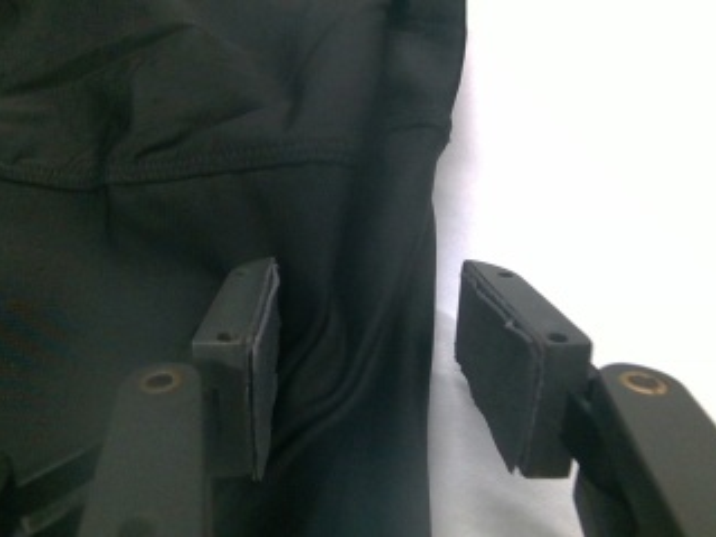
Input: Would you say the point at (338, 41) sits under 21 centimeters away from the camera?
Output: Yes
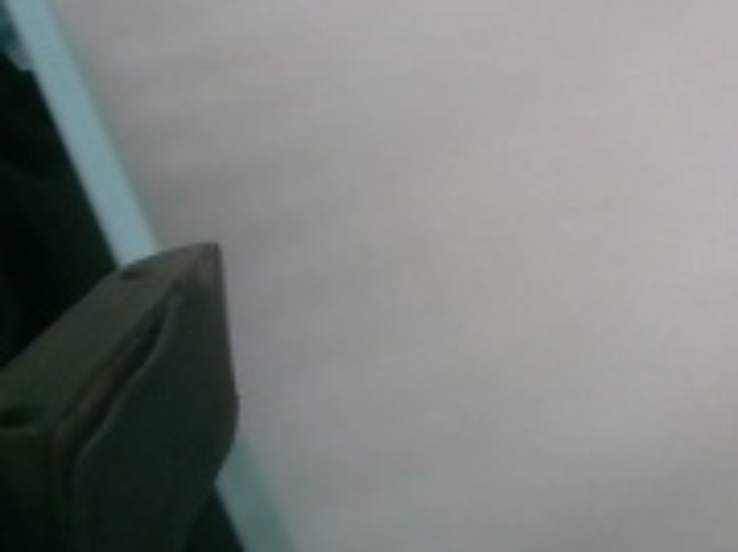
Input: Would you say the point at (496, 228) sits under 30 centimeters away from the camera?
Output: Yes
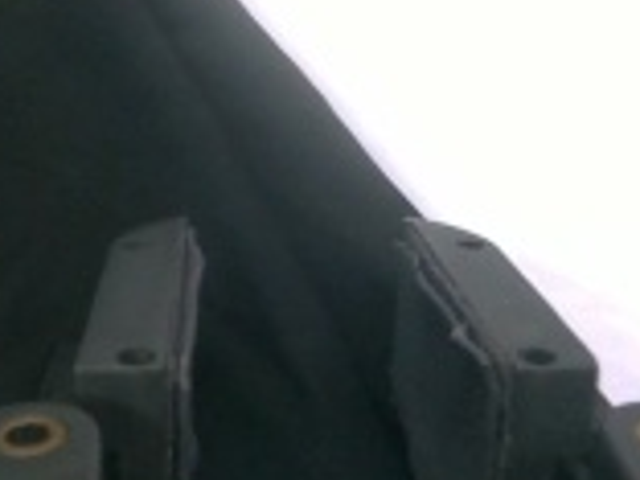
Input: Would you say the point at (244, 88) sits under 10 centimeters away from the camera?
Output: No
